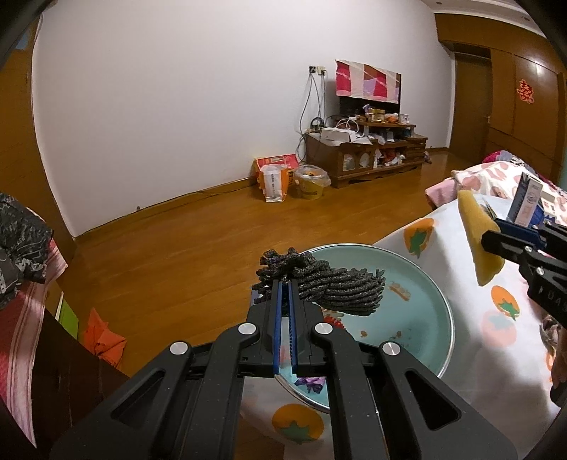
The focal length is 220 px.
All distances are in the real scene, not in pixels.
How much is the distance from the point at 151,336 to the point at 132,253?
0.71 m
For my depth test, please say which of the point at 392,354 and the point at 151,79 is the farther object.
the point at 151,79
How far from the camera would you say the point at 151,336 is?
0.78 m
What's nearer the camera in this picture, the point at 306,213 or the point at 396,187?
the point at 306,213
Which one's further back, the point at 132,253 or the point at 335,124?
the point at 335,124
